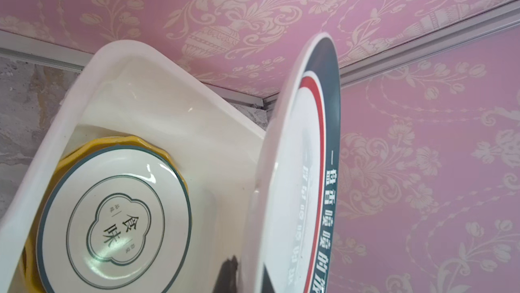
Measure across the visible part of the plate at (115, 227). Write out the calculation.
Real size ≈ 17.3 cm
Edge pixels: (41, 219), (186, 251)
Size in pixels = √((186 - 41)² + (251 - 219)²) = 148 px
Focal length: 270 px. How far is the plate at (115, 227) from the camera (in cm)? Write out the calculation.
Distance from the camera = focal length × real size / size in pixels = 270 × 17.3 / 148 = 31.6 cm
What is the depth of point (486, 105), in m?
0.473
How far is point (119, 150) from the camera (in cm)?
33.4
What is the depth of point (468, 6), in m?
0.440
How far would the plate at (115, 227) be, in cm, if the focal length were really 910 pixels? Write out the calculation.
Distance from the camera = focal length × real size / size in pixels = 910 × 17.3 / 148 = 106.4 cm
